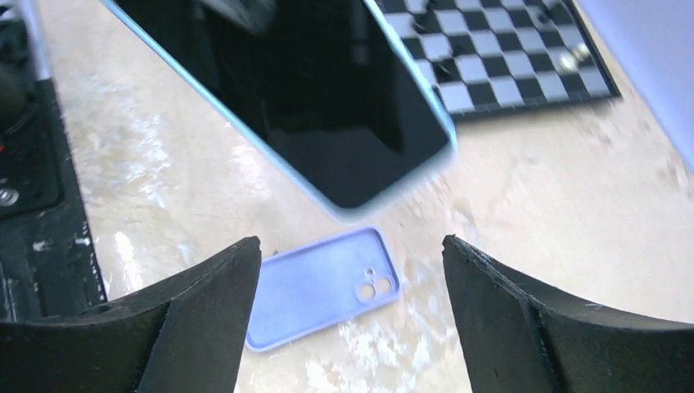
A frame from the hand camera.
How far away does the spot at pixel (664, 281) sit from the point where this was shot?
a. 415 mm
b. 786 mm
a.
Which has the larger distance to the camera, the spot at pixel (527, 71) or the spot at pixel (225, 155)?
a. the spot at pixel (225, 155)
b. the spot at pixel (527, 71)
b.
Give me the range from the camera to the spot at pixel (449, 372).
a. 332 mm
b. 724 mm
a.
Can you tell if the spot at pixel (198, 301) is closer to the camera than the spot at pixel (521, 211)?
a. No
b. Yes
b.
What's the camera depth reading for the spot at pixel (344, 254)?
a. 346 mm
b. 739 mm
a.
